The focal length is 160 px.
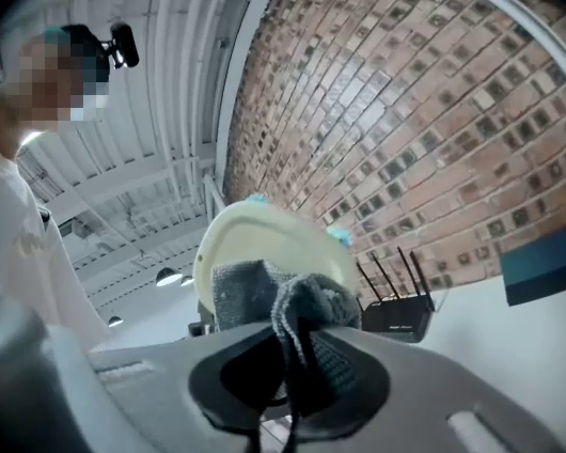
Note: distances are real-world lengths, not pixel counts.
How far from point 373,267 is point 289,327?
0.67m

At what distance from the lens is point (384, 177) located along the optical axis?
1.569 feet

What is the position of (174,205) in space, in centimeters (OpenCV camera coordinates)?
(-194.0, -39.3, 263.5)

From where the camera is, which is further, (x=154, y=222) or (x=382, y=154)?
(x=154, y=222)

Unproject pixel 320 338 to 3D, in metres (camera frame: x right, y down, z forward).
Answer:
(0.020, 0.061, 0.075)

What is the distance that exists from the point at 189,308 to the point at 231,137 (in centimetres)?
477.1

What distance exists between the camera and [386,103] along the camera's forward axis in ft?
1.25

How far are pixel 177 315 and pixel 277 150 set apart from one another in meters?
5.17

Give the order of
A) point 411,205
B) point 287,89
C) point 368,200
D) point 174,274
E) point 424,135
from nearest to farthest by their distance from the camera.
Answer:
point 424,135 → point 411,205 → point 368,200 → point 287,89 → point 174,274

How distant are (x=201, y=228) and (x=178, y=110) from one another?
2.44 metres

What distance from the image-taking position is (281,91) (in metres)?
0.70

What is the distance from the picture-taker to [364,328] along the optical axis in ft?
1.43

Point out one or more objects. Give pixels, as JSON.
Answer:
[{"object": "grey knitted cloth", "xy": [291, 310]}, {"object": "pot", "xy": [262, 246]}]

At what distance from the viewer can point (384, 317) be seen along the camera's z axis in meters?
0.42

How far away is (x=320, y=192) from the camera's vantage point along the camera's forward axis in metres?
0.74

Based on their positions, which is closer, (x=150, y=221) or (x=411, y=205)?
(x=411, y=205)

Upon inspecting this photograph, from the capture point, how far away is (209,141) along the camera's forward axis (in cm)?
198.7

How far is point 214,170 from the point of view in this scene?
206.9 cm
